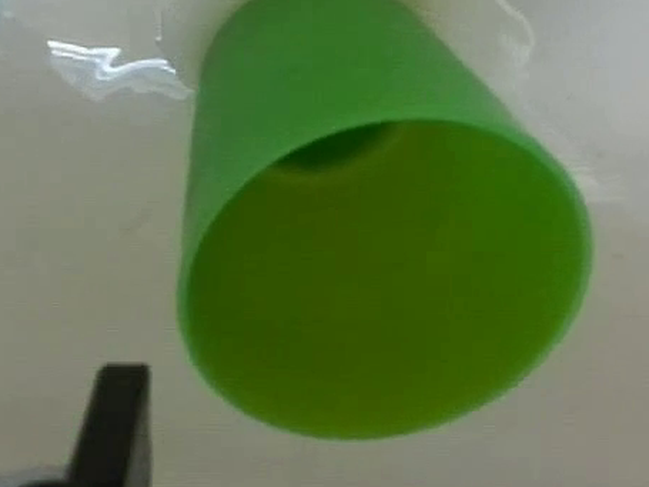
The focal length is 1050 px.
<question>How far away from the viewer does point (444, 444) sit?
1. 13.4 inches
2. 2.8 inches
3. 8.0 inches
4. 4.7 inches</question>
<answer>1.</answer>
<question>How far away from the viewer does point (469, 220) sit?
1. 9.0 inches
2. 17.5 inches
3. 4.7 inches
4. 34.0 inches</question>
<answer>1.</answer>
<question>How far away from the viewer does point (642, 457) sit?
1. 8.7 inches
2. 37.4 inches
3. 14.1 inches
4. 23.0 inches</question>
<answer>3.</answer>
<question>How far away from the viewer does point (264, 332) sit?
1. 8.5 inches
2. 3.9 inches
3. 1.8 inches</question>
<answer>1.</answer>
